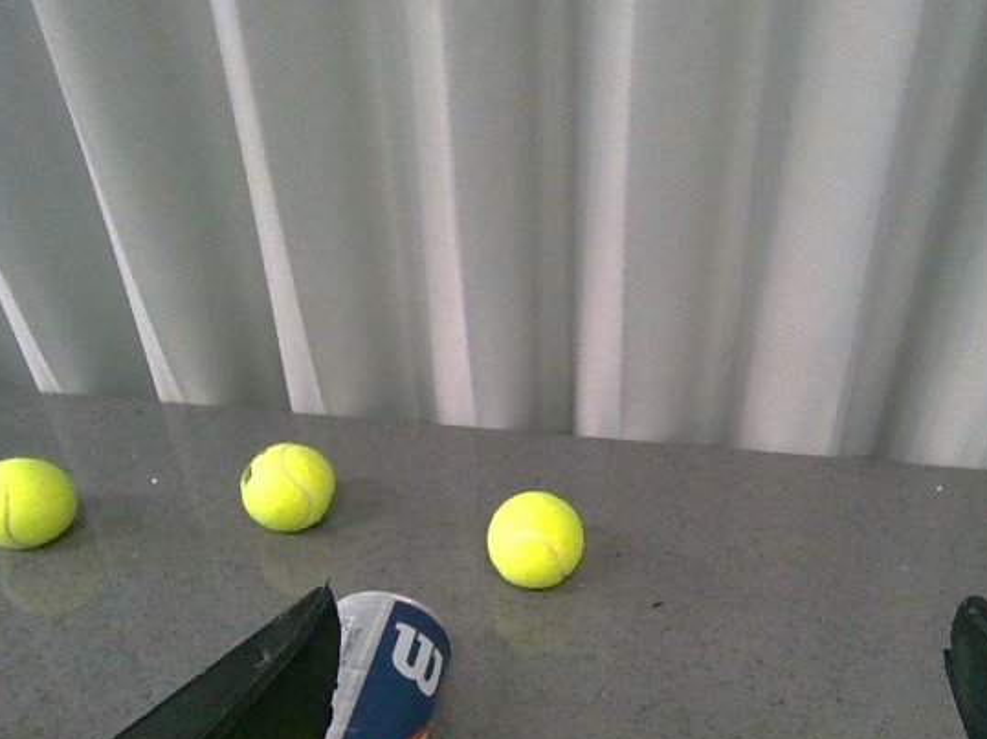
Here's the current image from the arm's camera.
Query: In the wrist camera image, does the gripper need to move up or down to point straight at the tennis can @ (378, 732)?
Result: down
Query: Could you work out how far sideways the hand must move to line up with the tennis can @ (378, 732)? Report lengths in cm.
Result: left by 9.9 cm
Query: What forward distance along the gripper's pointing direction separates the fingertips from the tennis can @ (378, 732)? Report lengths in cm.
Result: 15.0 cm
